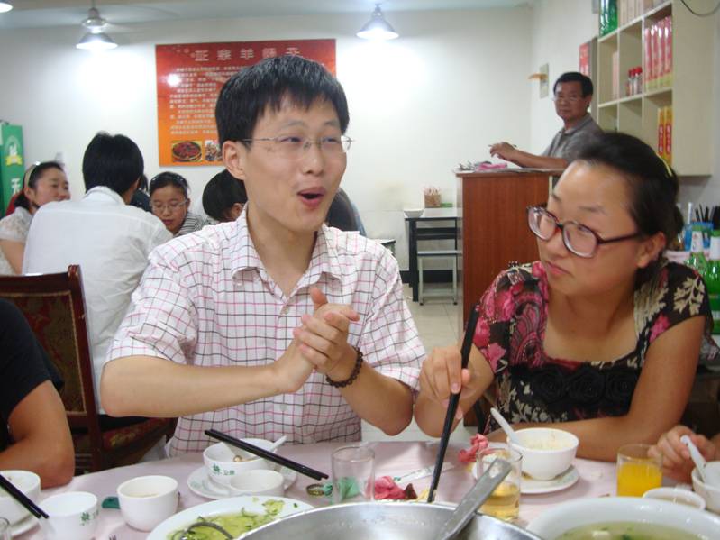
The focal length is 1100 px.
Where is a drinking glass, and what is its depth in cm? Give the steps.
Pixel: (508, 485)
Endpoints: (499, 446), (505, 520)
Size in the image = sqrt((505 - 499)**2 + (520 - 446)**2) = 74 px
Physical size ~ 8.0 cm
Depth = focal length * physical size / size in the image = 1100 * 8.0 / 74 = 118.9 cm
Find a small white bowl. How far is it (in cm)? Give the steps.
Pixel: (227, 462)
Endpoints: (205, 466), (271, 444)
Size in the image = sqrt((271 - 205)**2 + (466 - 444)**2) = 70 px
Physical size ~ 8.2 cm
Depth = focal length * physical size / size in the image = 1100 * 8.2 / 70 = 128.9 cm
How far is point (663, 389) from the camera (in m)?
1.498
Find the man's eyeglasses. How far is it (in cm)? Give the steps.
Pixel: (305, 144)
Endpoints: (242, 141), (350, 146)
Size in the image = sqrt((350 - 242)**2 + (146 - 141)**2) = 108 px
Physical size ~ 14.2 cm
Depth = focal length * physical size / size in the image = 1100 * 14.2 / 108 = 144.6 cm
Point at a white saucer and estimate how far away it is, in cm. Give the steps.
Pixel: (219, 490)
Endpoints: (187, 486), (296, 477)
Size in the image = sqrt((296 - 187)**2 + (486 - 477)**2) = 109 px
Physical size ~ 12.9 cm
Depth = focal length * physical size / size in the image = 1100 * 12.9 / 109 = 130.2 cm
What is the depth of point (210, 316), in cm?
154.8
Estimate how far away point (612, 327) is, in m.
1.596
